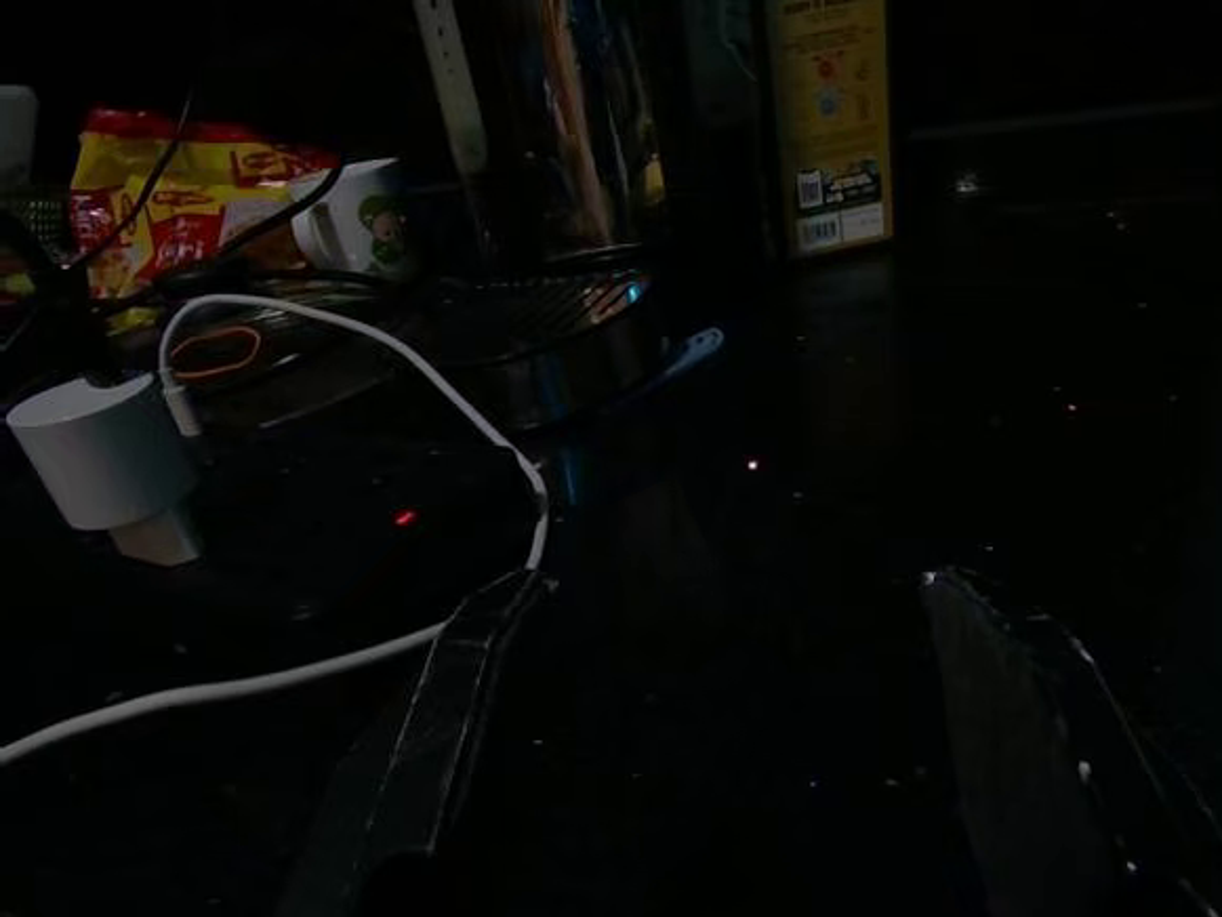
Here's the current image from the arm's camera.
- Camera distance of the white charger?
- 22.9 centimetres
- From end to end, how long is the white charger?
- 5.5 centimetres
